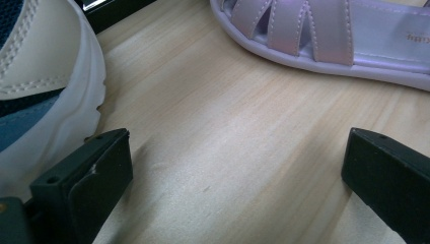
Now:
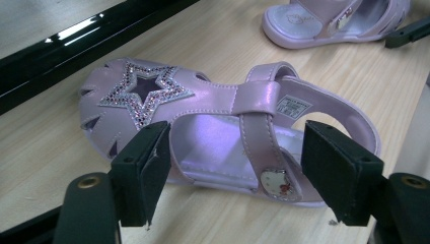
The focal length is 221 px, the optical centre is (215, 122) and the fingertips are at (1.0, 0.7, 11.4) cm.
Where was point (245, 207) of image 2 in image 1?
[414, 106]
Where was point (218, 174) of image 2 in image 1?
[382, 58]
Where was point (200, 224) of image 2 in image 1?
[359, 120]
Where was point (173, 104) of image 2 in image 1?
out of view
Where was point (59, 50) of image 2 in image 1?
out of view
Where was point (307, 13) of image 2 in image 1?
out of view
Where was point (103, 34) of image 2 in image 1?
out of view
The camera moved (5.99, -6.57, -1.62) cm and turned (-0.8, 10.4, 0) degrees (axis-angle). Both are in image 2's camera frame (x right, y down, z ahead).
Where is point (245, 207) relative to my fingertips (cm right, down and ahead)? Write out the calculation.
Same point in image 1: (414, 106)
Lens distortion: small
Without the rotation = (414, 106) rotated by (0.8, -10.4, 0) degrees = (351, 105)
Disparity in x = 351 - 245 = 106 px
Pixels from centre = 351 - 215 = 136 px
Depth = (focal length × move right - pixels from centre × move ahead) / disparity = (221 × 5.99 - 136 × (-1.62)) / 106 = (1323.79 - (-220.32)) / 106 = 1544.11 / 106 = 14.6 cm
Right of the camera = (x - centre x) × depth / focal length = (245 - 215) × 14.6 / 221 = 2.0 cm
Down from the camera = (y - centre y) × depth / focal length = (207 - 122) × 14.6 / 221 = 5.6 cm
From the fingertips = (right, down, depth) - fingertips = (2.0, 5.6, 14.6) - (1.0, 0.7, 11.4) = (1.0, 4.9, 3.2) cm
Would closing now pinch that exact spot? no
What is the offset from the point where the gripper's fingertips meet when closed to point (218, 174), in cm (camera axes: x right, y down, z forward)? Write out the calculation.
Same point in image 1: (382, 58)
Lens distortion: small
Without the rotation = (382, 58) rotated by (0.8, -10.4, 0) degrees = (327, 62)
Disparity in y = 62 - 174 = -112 px
Pixels from centre = 62 - 122 = -60 px
Depth = (focal length × move down - pixels from centre × move ahead) / disparity = (221 × (-6.57) - (-60) × (-1.62)) / (-112) = (-1451.97 - 97.2) / (-112) = -1549.17 / (-112) = 13.8 cm
Right of the camera = (x - centre x) × depth / focal length = (218 - 215) × 13.8 / 221 = 0.2 cm
Down from the camera = (y - centre y) × depth / focal length = (174 - 122) × 13.8 / 221 = 3.2 cm
From the fingertips = (right, down, depth) - fingertips = (0.2, 3.2, 13.8) - (1.0, 0.7, 11.4) = (-0.8, 2.5, 2.4) cm
Would closing now pinch that exact spot? no
